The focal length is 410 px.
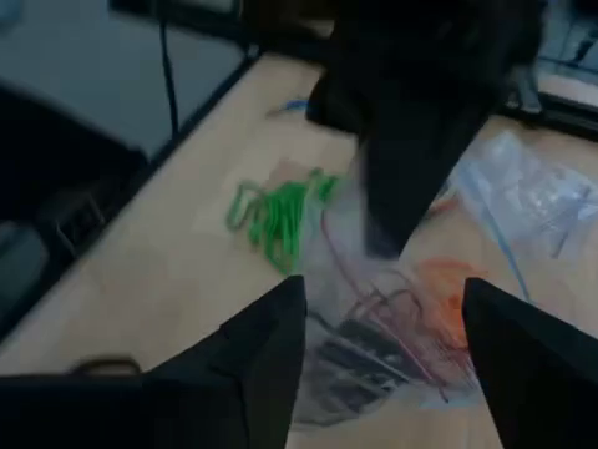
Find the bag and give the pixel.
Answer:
[369,343]

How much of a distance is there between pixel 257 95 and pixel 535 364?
572 millimetres

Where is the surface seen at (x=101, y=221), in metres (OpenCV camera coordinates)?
(-0.189, -0.003, 0.410)

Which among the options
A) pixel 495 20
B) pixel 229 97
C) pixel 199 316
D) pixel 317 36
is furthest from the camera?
pixel 317 36

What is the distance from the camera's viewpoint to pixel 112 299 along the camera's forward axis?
0.38m

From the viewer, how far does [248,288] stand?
38.8 cm

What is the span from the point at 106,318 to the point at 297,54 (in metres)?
0.48

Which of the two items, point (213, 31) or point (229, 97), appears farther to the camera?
point (213, 31)

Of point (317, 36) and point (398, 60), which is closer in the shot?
point (398, 60)

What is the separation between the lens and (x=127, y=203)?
0.45 metres

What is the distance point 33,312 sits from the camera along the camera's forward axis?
365 millimetres

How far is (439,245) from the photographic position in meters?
0.43

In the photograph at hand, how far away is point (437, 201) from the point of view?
45.9 centimetres

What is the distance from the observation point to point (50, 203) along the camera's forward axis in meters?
0.37

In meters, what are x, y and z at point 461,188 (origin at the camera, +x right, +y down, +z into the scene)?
(0.201, -0.044, 0.481)

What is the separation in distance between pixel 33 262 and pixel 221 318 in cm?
18.0

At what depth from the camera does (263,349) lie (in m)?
0.07

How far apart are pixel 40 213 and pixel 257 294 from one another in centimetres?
19.5
